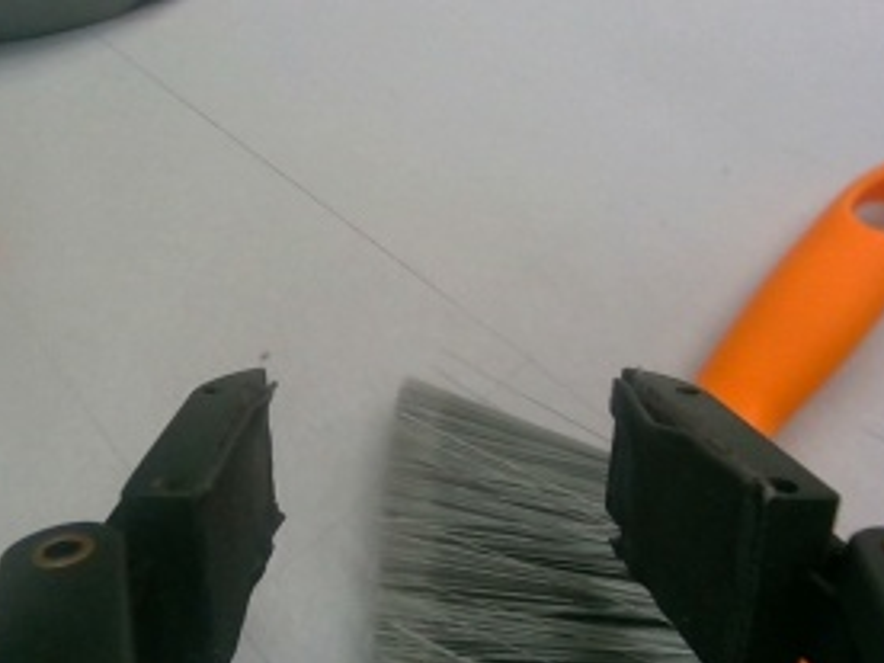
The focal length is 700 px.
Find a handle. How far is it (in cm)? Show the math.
Location: (821, 299)
Endpoints: (790, 249), (875, 317)
Apparent span = √((875 - 790)² + (317 - 249)²) = 109 px
Physical span ≈ 2.6 cm
Depth = focal length · physical span / apparent span = 700 · 2.6 / 109 = 16.7 cm
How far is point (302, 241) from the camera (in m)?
0.210
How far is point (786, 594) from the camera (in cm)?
6.9
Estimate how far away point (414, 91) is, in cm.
24.5
